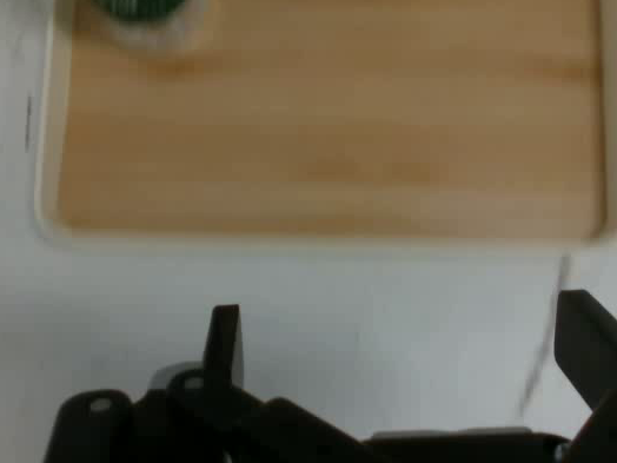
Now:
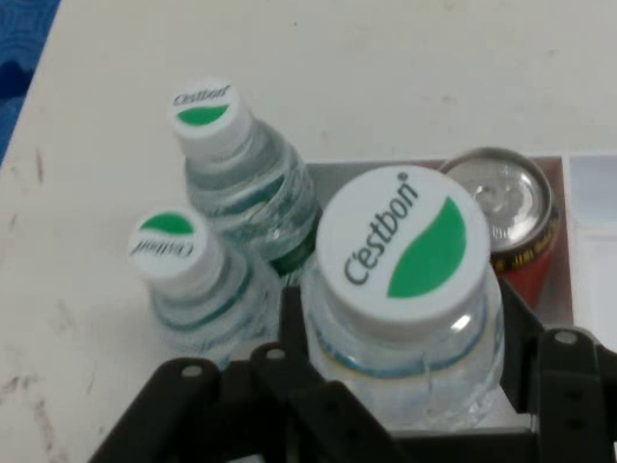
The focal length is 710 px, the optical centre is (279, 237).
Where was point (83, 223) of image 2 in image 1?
out of view
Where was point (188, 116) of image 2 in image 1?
out of view
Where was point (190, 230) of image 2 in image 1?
out of view
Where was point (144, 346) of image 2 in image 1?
out of view
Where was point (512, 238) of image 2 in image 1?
out of view
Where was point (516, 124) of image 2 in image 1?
out of view
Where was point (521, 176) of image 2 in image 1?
out of view
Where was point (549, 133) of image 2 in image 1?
out of view
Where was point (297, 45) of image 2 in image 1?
out of view
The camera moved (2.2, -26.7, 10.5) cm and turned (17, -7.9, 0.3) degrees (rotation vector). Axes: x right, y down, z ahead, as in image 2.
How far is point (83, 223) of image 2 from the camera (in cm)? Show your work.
Match in image 1: out of view, so can't triangulate
Depth by eye ≈ 52.2 cm
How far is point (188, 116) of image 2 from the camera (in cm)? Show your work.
Match in image 1: out of view, so can't triangulate
Depth by eye ≈ 29.7 cm
